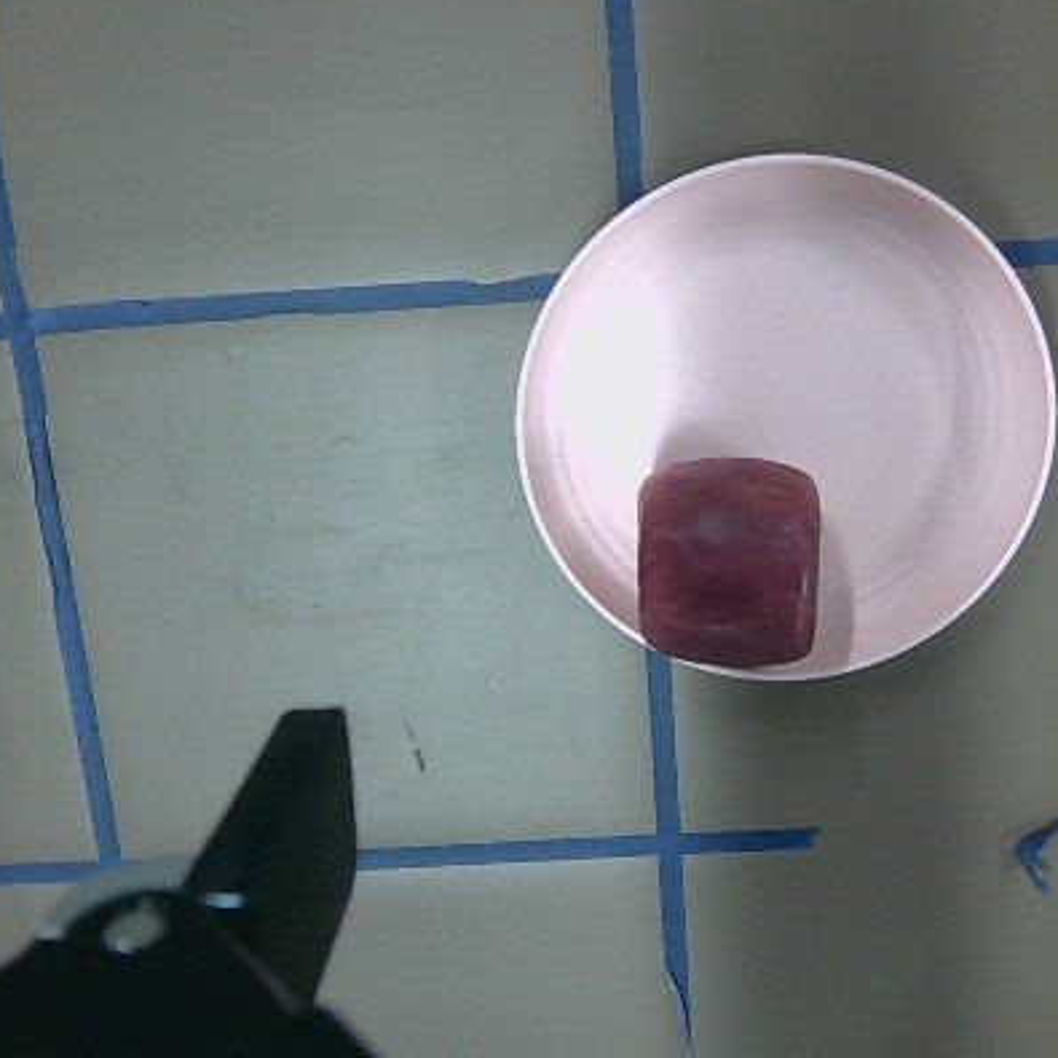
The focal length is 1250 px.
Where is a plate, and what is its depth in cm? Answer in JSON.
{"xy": [807, 314], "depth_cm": 47.1}
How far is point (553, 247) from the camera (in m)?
0.471
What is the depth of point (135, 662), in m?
0.513
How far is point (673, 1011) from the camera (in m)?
0.546
